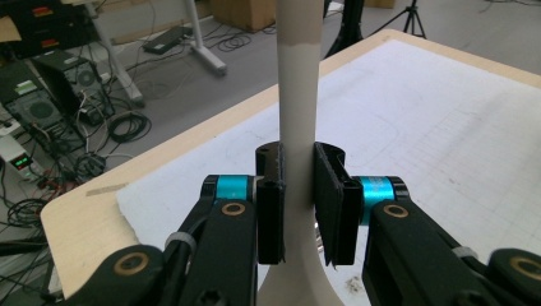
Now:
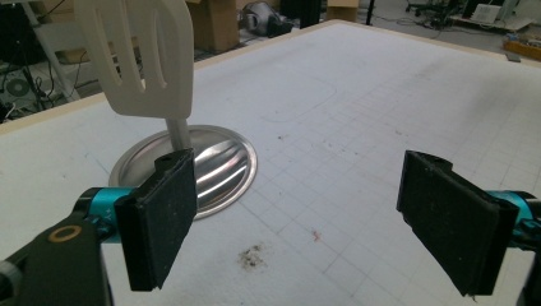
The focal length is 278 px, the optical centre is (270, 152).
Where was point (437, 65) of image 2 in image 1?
[488, 101]
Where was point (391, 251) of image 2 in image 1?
hidden
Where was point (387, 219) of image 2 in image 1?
hidden
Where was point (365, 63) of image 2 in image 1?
[422, 97]
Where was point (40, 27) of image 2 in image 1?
[97, 17]
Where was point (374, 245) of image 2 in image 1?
hidden
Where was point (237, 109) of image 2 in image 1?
hidden
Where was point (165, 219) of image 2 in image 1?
on the gripper
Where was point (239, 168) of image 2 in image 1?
hidden
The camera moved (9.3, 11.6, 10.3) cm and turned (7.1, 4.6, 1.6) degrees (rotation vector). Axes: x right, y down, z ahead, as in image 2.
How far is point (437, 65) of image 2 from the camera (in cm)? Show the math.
Same point in image 1: (488, 101)
Lens distortion: small
With the camera's turn undone = (488, 101) rotated by (-7.1, -4.6, -1.6) degrees = (450, 133)
Shift in y = 133 - 65 = 68 px
Pixels from centre = 133 - 152 = -19 px
Depth = (focal length · move down - pixels from centre · move ahead) / shift = (278 · 11.6 - (-19) · 10.3) / 68 = (3224.8 - (-195.7)) / 68 = 3420.5 / 68 = 50.3 cm
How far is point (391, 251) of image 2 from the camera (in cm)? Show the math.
Same point in image 1: hidden, so can't triangulate
Estimated depth ≈ 21.5 cm
